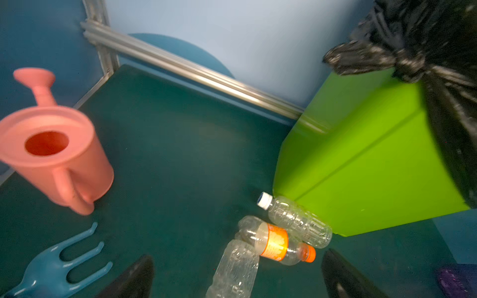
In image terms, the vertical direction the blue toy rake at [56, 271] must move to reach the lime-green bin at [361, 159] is up.
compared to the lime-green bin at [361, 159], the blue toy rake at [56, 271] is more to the left in this shot.
